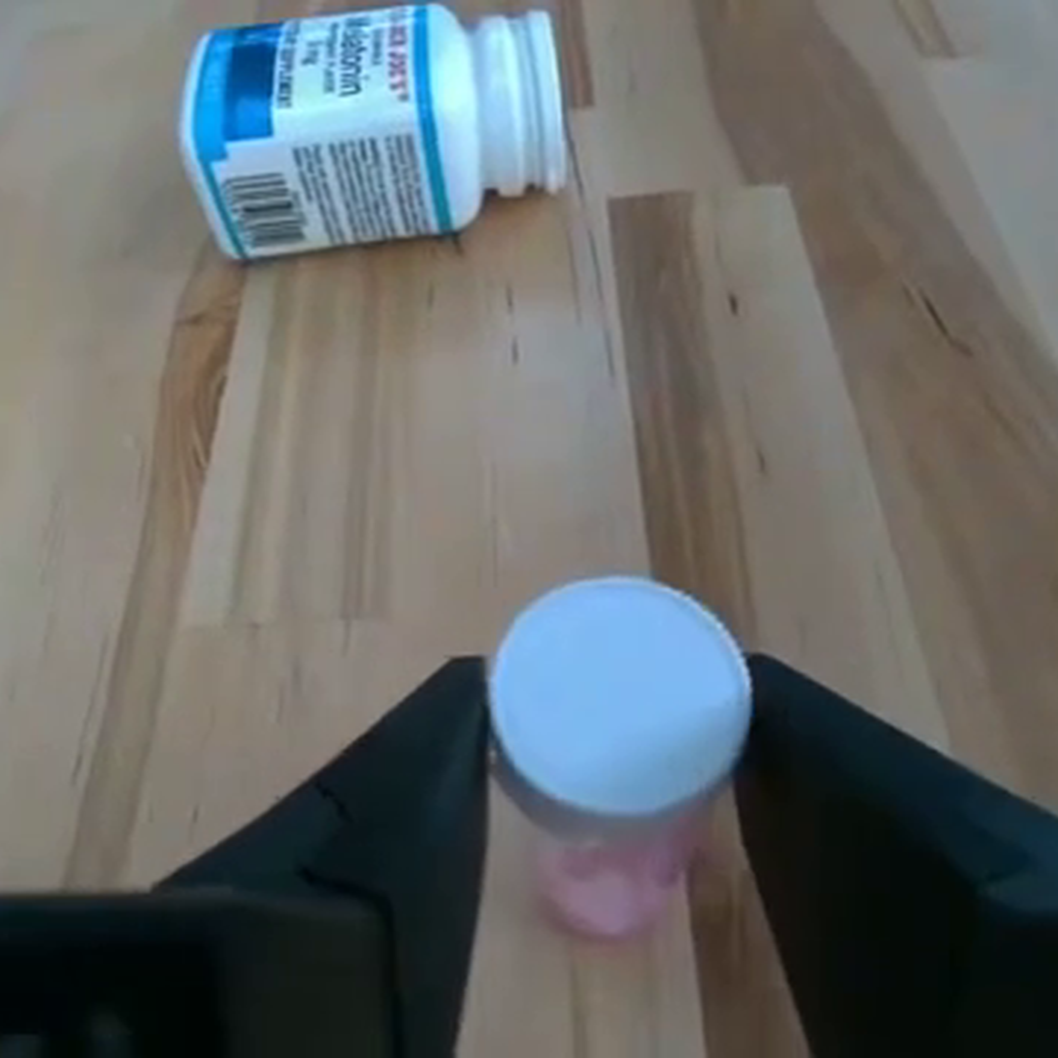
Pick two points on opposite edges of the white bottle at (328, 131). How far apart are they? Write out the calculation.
Real size ≈ 8.3 cm
Edges: (183, 150), (563, 102)
Size in pixels = √((563 − 183)² + (150 − 102)²) = 383 px
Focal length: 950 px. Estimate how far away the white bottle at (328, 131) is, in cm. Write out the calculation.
Depth = focal length × real size ÷ size in pixels = 950 × 8.3 ÷ 383 = 20.6 cm
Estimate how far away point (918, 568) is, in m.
0.170
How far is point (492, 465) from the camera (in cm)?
19.0
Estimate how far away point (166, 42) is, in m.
0.293
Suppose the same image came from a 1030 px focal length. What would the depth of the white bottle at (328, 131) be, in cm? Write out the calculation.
Depth = focal length × real size ÷ size in pixels = 1030 × 8.3 ÷ 383 = 22.3 cm
